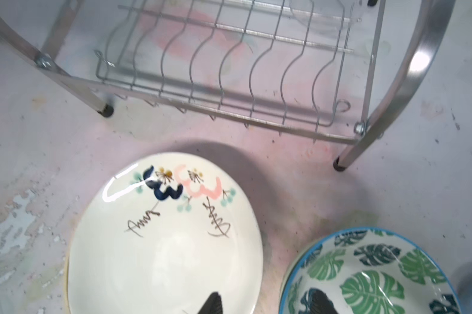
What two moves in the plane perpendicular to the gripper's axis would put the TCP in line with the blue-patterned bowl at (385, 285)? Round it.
Right 11 centimetres / down 6 centimetres
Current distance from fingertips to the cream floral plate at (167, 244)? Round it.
~16 centimetres
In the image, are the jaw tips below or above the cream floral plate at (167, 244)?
Below
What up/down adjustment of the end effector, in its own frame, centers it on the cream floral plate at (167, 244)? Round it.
Down 6 centimetres
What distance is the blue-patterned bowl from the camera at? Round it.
~17 centimetres
